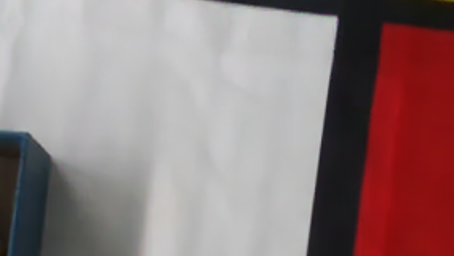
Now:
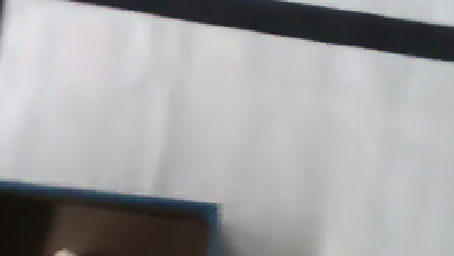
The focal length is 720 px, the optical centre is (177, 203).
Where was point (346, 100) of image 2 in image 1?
[176, 45]
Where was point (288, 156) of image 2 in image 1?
[122, 97]
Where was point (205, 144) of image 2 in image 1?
[45, 88]
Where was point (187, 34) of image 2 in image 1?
out of view
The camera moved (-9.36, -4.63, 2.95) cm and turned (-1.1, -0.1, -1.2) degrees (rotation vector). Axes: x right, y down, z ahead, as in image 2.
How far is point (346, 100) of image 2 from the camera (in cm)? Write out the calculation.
Same point in image 1: (176, 45)
Lens distortion: small
With the camera's turn undone = (176, 45) rotated by (1.1, 0.1, 1.2) degrees = (181, 30)
Parallax in x = 181 - 346 = -165 px
Pixels from centre = 181 - 177 = 4 px
Depth = (focal length * move right - pixels from centre * move ahead) / parallax = (720 * (-9.36) - 4 * 2.95) / (-165) = (-6739.2 - 11.8) / (-165) = -6751 / (-165) = 40.9 cm
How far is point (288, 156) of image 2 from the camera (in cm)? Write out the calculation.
Same point in image 1: (122, 97)
Lens distortion: small
With the camera's turn undone = (122, 97) rotated by (1.1, 0.1, 1.2) degrees = (125, 82)
Parallax in x = 125 - 288 = -163 px
Pixels from centre = 125 - 177 = -52 px
Depth = (focal length * move right - pixels from centre * move ahead) / parallax = (720 * (-9.36) - (-52) * 2.95) / (-163) = (-6739.2 - (-153.4)) / (-163) = -6585.8 / (-163) = 40.4 cm
